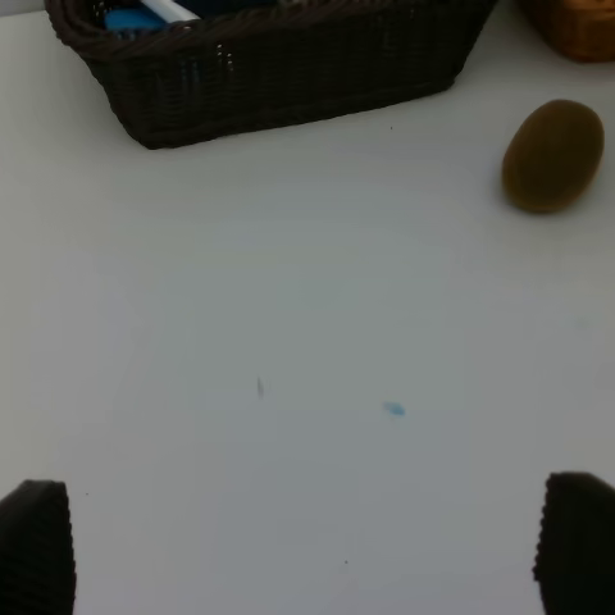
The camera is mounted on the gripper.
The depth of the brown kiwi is 46.5 cm.
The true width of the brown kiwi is 5.3 cm.
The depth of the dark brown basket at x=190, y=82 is 47.2 cm.
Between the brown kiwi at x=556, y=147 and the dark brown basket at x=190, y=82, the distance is 22.2 cm.
